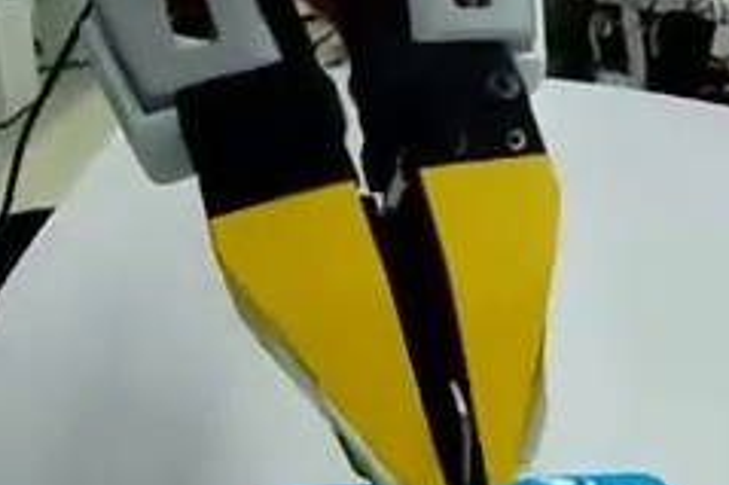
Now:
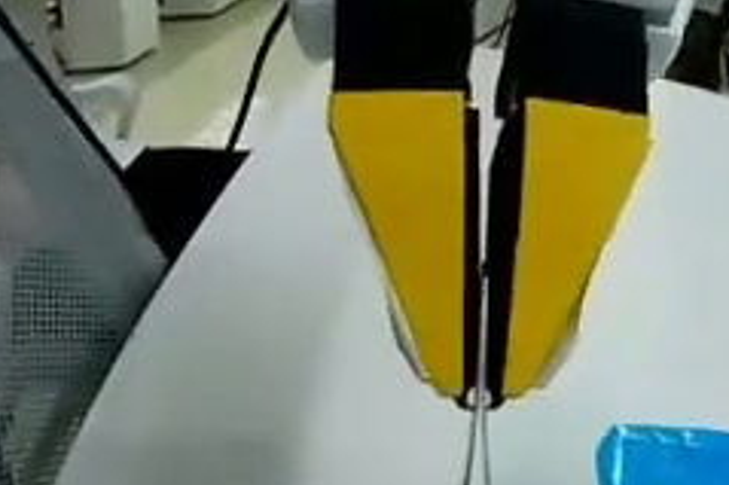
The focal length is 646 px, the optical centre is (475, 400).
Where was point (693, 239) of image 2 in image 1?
hidden
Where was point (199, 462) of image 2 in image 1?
out of view
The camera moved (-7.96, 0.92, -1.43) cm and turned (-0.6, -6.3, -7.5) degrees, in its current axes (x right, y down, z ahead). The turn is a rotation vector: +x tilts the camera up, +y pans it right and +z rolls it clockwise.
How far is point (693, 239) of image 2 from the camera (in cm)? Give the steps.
Match in image 1: hidden, so can't triangulate
Depth ≈ 39.8 cm
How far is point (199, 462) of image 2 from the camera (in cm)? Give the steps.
Match in image 1: out of view, so can't triangulate
Depth ≈ 22.8 cm
